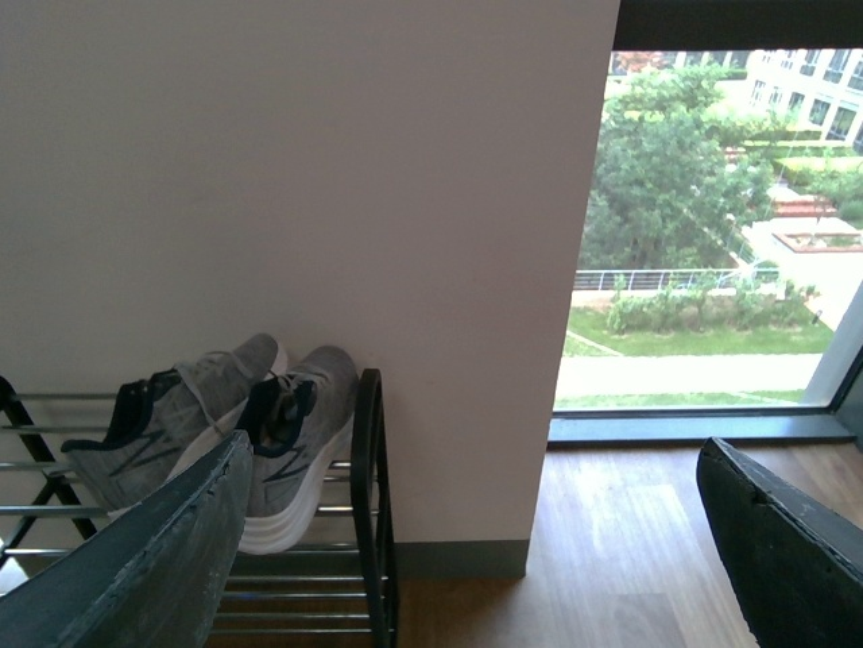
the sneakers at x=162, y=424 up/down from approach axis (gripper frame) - down by 23 cm
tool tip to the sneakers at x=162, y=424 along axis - 28 cm
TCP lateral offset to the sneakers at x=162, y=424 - left by 24 cm
